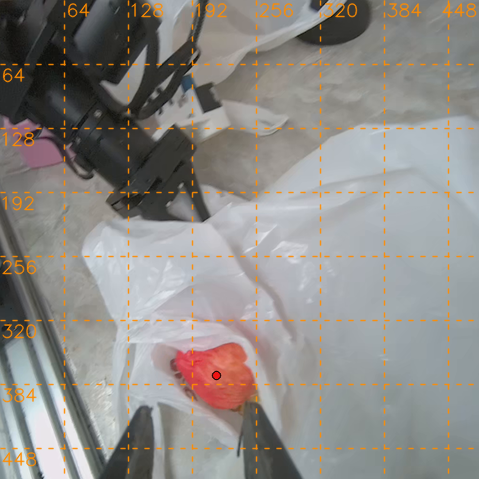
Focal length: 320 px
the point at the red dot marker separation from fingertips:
5.2 inches
